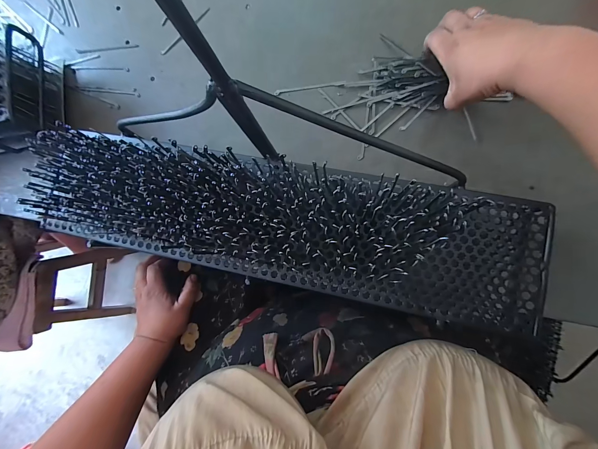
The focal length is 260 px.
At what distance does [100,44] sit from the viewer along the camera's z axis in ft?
1.470

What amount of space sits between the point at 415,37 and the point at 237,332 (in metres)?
0.487

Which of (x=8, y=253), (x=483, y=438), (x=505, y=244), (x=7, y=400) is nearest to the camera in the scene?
(x=483, y=438)

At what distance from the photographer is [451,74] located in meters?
0.308

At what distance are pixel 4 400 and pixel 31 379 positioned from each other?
168 mm

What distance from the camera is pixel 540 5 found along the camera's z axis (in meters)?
0.342

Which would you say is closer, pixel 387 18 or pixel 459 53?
pixel 459 53

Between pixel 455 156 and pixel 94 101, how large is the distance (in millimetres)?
576

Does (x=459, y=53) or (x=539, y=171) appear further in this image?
(x=539, y=171)

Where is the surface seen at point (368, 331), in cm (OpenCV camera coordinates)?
(9.2, 14.2, 34.6)

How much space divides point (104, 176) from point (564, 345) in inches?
42.90

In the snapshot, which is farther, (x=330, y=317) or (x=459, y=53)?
(x=330, y=317)

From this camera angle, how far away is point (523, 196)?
35.2cm

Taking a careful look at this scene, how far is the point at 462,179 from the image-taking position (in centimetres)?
27.7

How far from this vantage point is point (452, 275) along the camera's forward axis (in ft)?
0.908

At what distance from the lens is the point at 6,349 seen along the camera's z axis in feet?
1.992

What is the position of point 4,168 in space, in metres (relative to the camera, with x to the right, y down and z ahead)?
(-0.508, -0.096, 0.449)

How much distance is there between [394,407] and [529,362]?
746mm

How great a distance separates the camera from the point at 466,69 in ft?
0.954

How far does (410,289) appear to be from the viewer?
0.941 ft

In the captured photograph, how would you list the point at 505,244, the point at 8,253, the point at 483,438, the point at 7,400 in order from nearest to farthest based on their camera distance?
the point at 483,438 → the point at 505,244 → the point at 8,253 → the point at 7,400

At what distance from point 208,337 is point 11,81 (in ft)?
1.521

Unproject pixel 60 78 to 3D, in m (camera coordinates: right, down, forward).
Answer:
(-0.405, -0.248, 0.442)
